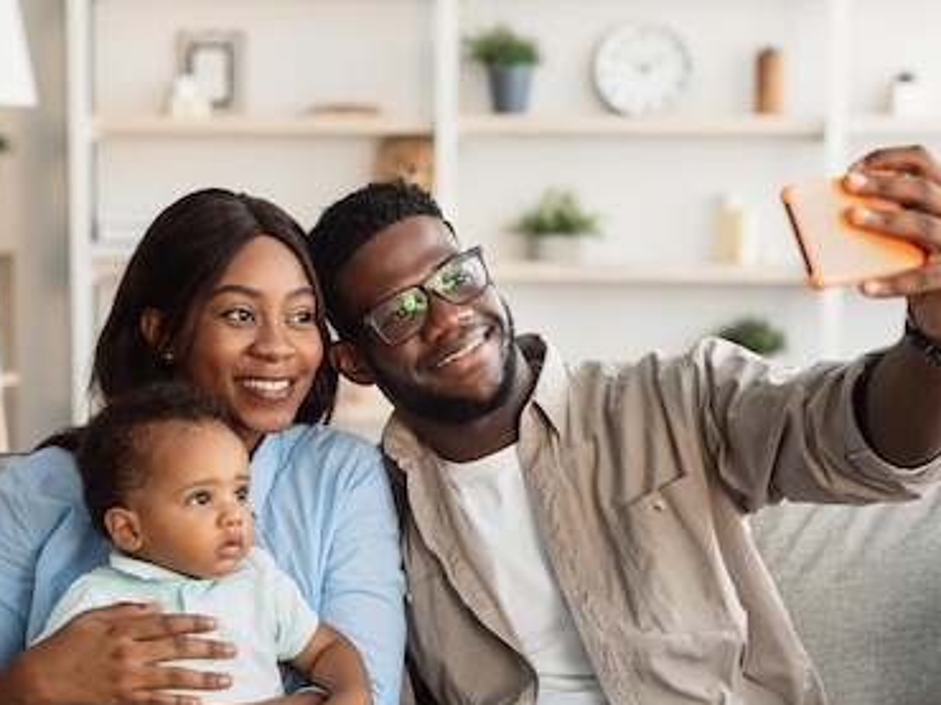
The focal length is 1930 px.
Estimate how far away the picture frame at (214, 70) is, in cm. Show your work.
Edge pixels: (213, 31), (213, 109)
Physical span ≈ 24.3 cm
Span in the image = 109 − 31 = 78 px
Depth = focal length × physical span / span in the image = 1930 × 24.3 / 78 = 601.3 cm
